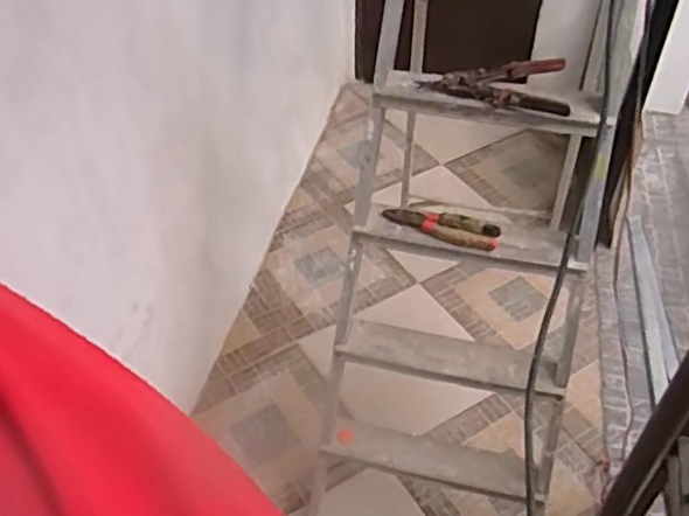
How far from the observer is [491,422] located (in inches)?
68.72

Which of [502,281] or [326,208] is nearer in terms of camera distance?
[502,281]

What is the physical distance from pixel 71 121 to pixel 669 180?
2.225 metres

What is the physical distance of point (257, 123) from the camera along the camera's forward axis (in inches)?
91.33

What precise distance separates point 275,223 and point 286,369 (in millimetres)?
608

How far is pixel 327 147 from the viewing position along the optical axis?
2.675 meters

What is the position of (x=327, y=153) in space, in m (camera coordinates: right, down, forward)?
(-0.064, -0.396, 2.642)

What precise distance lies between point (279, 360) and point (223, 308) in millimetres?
218

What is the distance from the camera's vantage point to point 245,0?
1812mm

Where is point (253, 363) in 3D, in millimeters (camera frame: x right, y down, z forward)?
(-249, 291, 1922)

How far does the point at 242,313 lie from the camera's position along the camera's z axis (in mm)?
2034

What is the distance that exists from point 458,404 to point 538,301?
0.435 m

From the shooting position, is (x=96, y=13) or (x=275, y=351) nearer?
(x=96, y=13)

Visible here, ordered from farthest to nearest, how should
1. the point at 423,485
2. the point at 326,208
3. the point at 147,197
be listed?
the point at 326,208
the point at 423,485
the point at 147,197

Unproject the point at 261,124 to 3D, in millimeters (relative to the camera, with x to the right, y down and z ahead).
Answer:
(-280, -449, 2342)

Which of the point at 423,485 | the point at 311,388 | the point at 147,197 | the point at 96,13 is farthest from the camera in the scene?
the point at 311,388

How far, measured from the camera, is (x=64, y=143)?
3.436 ft

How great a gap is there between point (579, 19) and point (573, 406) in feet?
5.153

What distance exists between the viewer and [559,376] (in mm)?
1272

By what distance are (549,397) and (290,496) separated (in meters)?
0.593

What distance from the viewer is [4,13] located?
2.847 feet

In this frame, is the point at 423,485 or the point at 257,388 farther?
the point at 257,388

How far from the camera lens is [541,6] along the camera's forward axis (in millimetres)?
2655
